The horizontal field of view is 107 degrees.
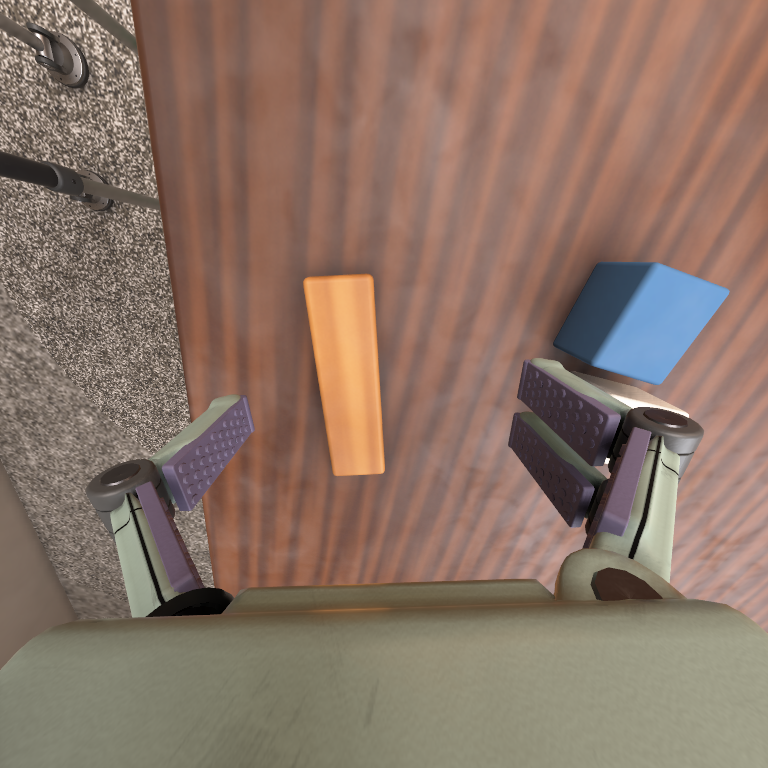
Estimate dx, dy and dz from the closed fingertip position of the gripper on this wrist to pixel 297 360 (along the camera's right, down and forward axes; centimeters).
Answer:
(-6.4, -2.9, 8.1)

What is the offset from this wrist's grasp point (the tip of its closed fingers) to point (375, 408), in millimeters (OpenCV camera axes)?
(-6, 7, 84)

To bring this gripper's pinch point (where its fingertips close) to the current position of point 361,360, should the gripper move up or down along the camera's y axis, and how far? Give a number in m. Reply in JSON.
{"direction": "up", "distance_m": 0.028}

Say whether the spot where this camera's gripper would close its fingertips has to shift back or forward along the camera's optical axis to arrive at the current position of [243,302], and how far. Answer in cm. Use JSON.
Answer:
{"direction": "forward", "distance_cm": 6.3}

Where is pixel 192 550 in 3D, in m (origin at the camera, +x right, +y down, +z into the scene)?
(-0.967, 0.841, 1.429)

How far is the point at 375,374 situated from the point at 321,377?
0.039 metres

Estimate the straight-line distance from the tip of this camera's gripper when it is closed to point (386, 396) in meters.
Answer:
0.094

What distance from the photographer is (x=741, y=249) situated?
0.185 meters

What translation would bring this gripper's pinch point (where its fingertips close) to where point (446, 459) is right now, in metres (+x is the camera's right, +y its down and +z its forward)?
(0.055, 0.056, 0.120)

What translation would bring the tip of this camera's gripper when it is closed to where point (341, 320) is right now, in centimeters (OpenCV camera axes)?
(-2.8, -5.3, 5.6)

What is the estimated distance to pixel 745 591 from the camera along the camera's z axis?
0.336 meters

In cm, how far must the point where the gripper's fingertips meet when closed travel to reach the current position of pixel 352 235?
11.7

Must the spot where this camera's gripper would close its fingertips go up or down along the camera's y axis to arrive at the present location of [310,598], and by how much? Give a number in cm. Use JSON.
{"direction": "down", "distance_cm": 1.8}

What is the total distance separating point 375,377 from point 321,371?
0.039m

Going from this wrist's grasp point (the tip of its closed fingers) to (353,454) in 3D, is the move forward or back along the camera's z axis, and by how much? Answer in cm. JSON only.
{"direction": "forward", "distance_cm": 10.1}

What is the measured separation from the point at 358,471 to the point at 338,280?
15.1cm

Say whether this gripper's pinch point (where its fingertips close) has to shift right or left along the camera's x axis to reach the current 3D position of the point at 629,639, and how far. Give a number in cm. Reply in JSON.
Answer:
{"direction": "right", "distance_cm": 2.6}

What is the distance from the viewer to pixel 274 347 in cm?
20.7

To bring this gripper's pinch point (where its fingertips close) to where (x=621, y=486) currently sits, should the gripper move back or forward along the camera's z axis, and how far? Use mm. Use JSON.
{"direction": "back", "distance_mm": 76}

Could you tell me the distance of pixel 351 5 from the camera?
138mm
